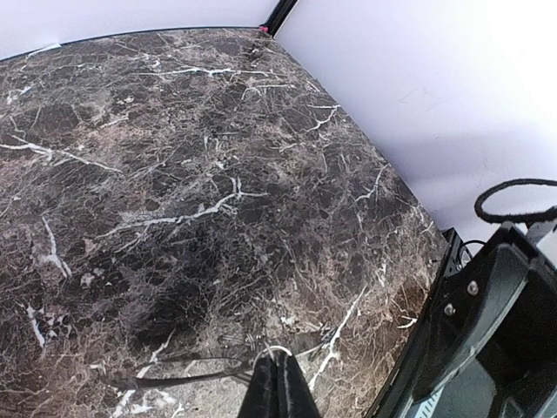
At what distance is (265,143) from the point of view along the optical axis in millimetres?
458

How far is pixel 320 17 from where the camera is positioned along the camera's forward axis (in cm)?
65.5

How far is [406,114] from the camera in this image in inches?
24.62

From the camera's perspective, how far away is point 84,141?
12.10 inches

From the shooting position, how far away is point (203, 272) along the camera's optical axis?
1.015ft

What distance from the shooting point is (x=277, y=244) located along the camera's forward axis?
0.38 meters

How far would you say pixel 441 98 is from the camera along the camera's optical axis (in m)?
0.56

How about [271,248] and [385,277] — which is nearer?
[271,248]

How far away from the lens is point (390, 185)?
1.925 feet

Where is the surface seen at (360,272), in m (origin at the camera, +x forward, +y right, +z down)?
(0.423, 0.133, 0.091)

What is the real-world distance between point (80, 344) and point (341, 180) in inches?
17.71

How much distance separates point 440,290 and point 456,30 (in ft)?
1.76

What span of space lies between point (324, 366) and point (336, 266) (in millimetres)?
141

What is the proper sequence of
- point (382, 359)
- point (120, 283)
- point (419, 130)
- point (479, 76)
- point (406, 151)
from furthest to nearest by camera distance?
point (406, 151), point (419, 130), point (479, 76), point (382, 359), point (120, 283)

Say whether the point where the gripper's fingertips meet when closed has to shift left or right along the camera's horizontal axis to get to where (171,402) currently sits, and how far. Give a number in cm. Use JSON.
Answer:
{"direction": "left", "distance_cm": 9.4}

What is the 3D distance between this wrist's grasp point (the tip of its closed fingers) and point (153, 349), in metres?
0.20

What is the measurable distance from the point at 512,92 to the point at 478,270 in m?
0.57

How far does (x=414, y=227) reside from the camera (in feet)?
1.84

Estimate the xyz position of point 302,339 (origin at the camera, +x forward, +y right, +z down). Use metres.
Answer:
(0.326, 0.036, 0.150)

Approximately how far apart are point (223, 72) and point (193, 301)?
0.40 m

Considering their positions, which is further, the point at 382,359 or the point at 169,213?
the point at 382,359

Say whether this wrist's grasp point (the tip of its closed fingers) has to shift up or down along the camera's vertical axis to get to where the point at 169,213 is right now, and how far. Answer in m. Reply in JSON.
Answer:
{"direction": "up", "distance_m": 0.050}

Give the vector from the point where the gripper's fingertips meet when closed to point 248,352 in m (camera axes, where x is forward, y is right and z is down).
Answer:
(0.196, -0.026, 0.094)

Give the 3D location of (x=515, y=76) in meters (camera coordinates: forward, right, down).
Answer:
(0.423, 0.499, -0.273)

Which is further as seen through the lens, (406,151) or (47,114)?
(406,151)

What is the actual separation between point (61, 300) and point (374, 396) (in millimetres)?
385

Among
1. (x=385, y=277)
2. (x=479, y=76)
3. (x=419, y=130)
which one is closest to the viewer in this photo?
(x=385, y=277)
